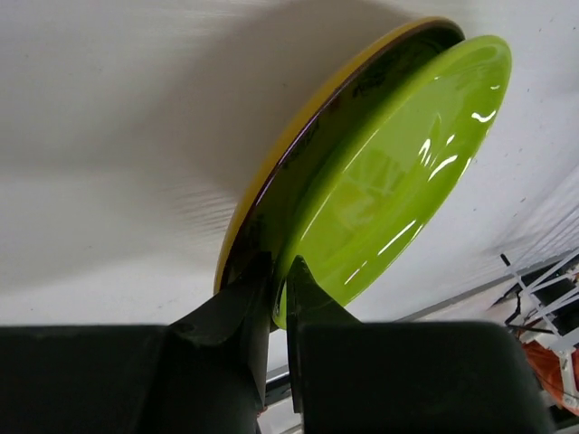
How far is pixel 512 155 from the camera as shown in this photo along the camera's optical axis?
0.842 ft

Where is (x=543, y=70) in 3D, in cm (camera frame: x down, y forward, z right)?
(-8.5, 19.5, 14.0)

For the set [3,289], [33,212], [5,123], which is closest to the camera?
[5,123]

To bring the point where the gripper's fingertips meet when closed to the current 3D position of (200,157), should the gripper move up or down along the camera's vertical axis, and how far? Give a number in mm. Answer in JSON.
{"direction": "up", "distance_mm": 42}

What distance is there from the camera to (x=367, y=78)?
4.78 inches

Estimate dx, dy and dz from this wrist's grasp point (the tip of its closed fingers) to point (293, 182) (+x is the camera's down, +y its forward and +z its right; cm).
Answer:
(-3.0, -2.5, 0.6)

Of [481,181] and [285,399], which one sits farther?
[285,399]

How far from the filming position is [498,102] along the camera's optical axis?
173mm

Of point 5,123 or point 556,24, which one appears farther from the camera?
point 556,24

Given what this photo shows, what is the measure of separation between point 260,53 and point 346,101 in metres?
0.034

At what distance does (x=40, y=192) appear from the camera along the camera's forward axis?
0.411ft

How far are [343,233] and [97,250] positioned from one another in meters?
0.118

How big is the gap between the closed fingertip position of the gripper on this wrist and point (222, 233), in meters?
0.048

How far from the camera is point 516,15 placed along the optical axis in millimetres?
157

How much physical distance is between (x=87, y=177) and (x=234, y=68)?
0.219ft

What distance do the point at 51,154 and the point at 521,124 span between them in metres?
0.260

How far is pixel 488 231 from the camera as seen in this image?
1.182ft

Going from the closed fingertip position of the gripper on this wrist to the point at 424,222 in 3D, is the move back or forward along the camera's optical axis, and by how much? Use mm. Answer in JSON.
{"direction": "forward", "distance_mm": 68}

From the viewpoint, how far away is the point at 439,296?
469 mm

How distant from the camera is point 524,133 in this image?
0.783 ft

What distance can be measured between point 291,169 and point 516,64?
14.6cm

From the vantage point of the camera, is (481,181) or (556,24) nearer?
(556,24)

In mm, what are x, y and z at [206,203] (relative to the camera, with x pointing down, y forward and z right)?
(-8, 164, -40)

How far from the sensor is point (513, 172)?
279mm

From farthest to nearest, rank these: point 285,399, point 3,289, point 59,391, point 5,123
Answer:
point 285,399, point 3,289, point 5,123, point 59,391

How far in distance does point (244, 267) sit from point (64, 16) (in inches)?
3.65

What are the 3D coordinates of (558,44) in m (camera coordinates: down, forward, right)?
(-0.093, 0.184, 0.140)
